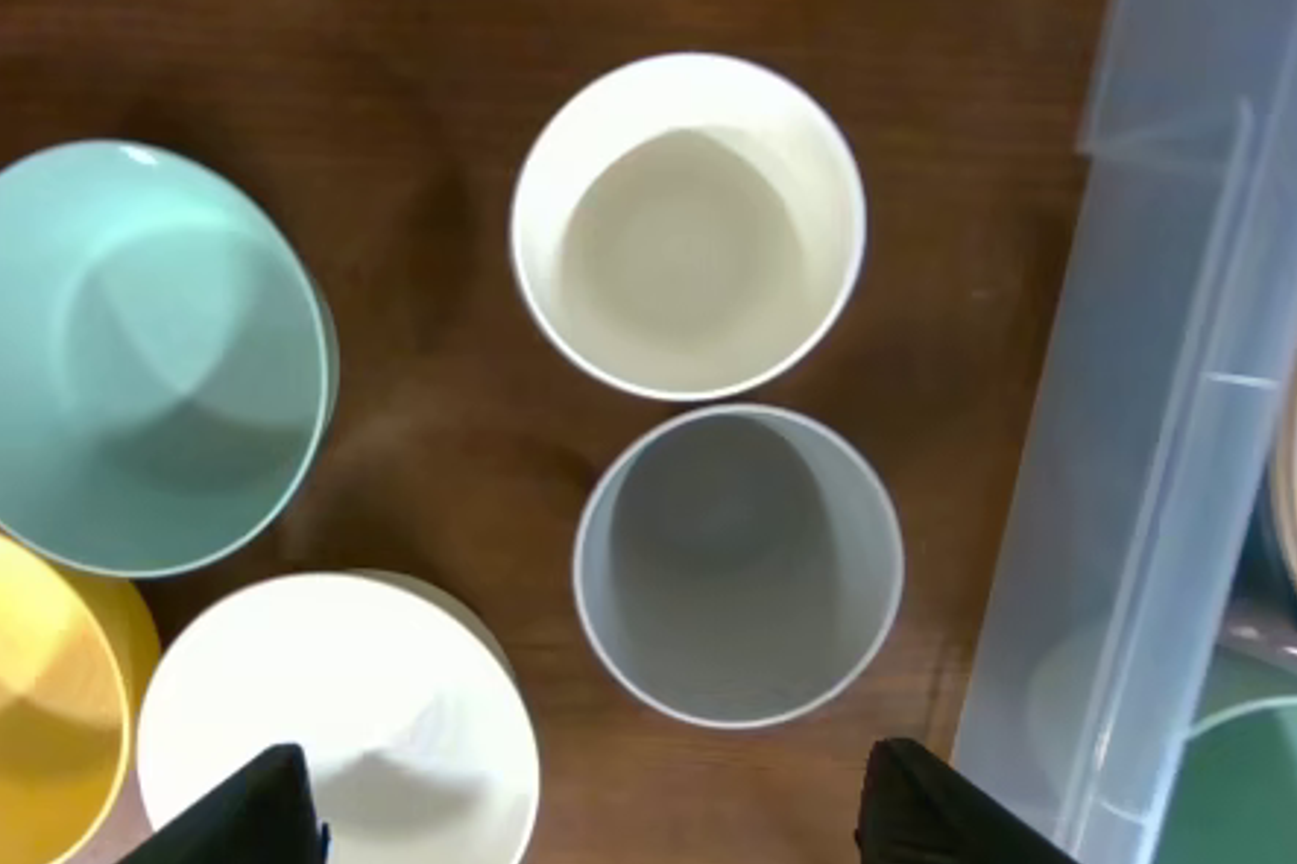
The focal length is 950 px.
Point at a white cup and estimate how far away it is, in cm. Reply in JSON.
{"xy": [692, 191], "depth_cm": 27.9}
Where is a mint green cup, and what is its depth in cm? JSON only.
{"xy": [124, 338], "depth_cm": 30.5}
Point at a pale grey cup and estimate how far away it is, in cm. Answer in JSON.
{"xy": [736, 560], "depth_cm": 30.6}
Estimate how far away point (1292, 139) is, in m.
0.161
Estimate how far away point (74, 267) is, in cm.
29.7
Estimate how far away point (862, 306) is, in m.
0.296
